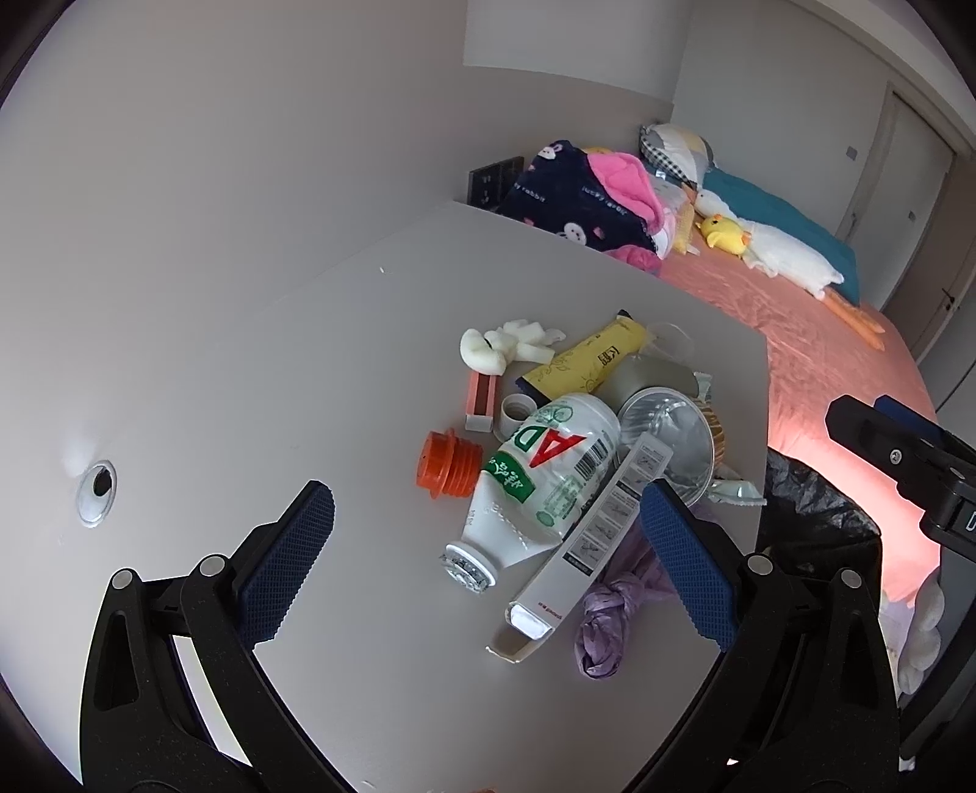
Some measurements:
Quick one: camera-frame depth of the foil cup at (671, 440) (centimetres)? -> 22.8 cm
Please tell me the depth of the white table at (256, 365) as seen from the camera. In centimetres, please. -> 28.5 cm
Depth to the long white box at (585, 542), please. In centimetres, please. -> 19.2 cm
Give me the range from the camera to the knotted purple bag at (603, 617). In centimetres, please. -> 17.6 cm
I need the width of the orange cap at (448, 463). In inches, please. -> 1.4 in
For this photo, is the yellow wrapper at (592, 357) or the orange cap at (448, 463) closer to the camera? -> The orange cap
